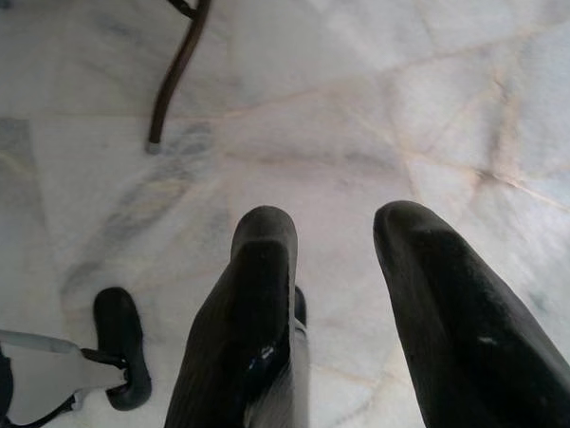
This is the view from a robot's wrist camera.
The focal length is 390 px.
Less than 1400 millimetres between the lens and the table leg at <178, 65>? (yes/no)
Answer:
yes
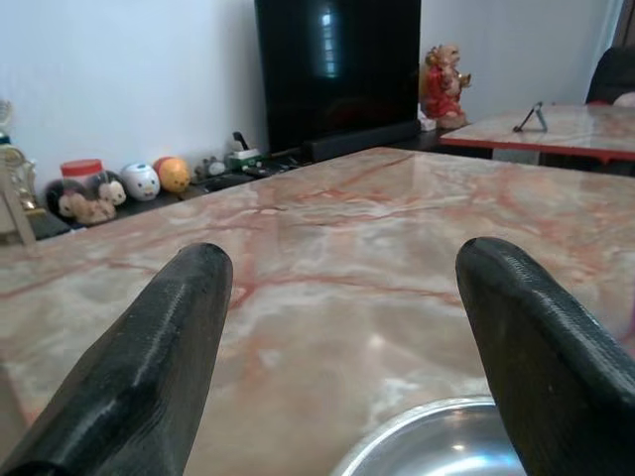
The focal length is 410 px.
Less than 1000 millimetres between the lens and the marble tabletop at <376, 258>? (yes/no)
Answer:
yes
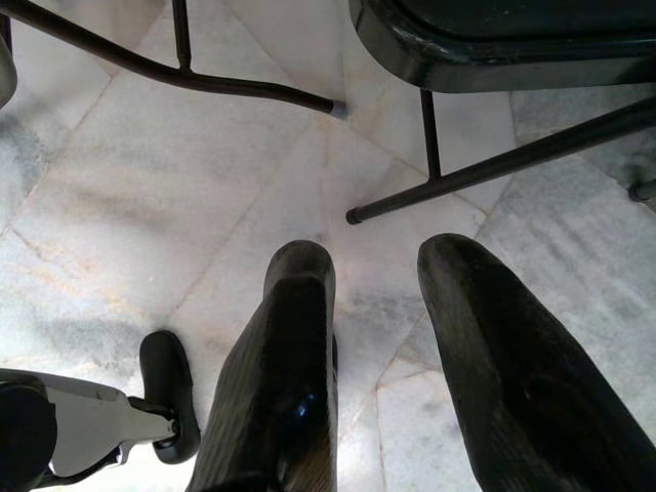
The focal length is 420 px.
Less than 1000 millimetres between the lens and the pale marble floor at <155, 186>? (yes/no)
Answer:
yes
